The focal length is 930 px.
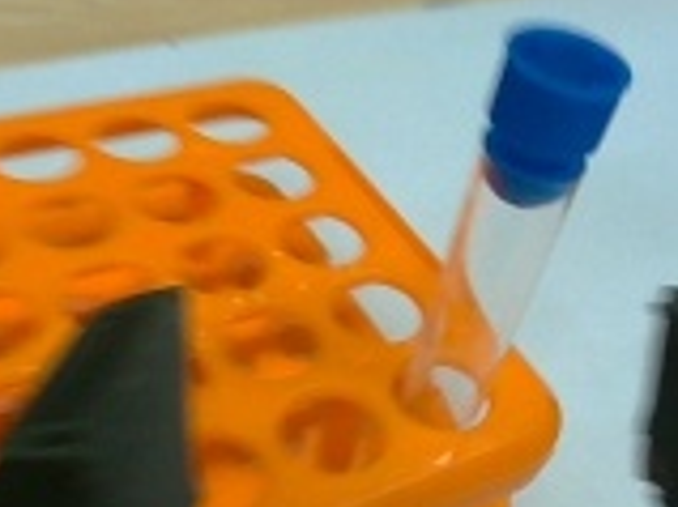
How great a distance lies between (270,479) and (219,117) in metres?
0.108

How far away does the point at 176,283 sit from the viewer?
17.6cm

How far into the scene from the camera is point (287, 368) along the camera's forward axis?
0.542 ft

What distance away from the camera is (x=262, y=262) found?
0.184m

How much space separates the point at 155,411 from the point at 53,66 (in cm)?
25.4

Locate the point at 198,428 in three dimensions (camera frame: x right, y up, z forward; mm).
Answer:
(-23, -29, 151)

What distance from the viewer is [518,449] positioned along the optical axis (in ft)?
0.525

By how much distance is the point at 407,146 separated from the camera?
0.310m

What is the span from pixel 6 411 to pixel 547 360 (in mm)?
145

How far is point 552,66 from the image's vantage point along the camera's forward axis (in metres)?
0.117

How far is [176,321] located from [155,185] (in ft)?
0.353

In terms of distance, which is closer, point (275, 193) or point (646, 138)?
point (275, 193)

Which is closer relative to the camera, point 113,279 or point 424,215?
point 113,279

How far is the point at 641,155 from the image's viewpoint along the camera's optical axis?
326mm

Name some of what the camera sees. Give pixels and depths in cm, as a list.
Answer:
- blue cap (556, 104): 11.6 cm

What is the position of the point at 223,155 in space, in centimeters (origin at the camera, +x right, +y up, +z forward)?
(-2.6, 2.1, 20.9)

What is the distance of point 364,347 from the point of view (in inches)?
6.68

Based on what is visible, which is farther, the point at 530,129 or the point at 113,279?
the point at 113,279
